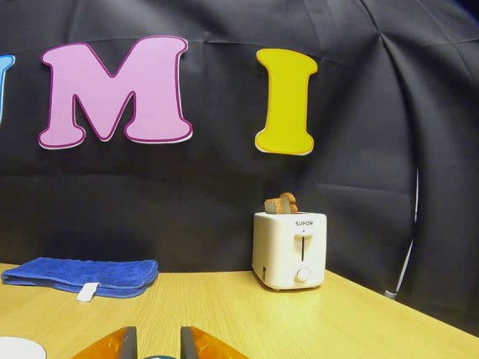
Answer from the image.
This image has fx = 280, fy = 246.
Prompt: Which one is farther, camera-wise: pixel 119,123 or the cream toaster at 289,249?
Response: pixel 119,123

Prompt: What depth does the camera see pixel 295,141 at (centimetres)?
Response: about 70.3 cm

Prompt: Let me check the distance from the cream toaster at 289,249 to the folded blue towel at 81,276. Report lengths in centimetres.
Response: about 45.6 cm

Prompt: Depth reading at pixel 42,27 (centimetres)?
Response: about 53.5 cm

